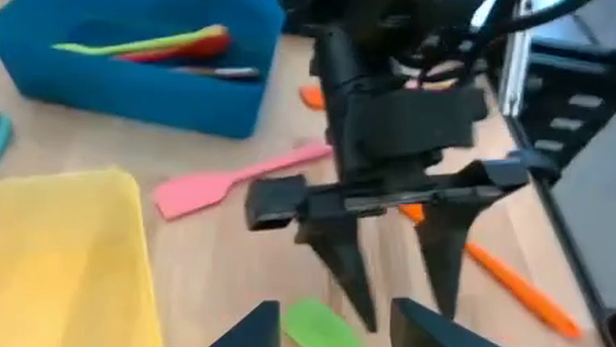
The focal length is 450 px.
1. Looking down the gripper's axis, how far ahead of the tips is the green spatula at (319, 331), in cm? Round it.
19 centimeters
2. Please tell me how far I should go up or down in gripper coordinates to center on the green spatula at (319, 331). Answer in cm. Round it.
12 centimeters down
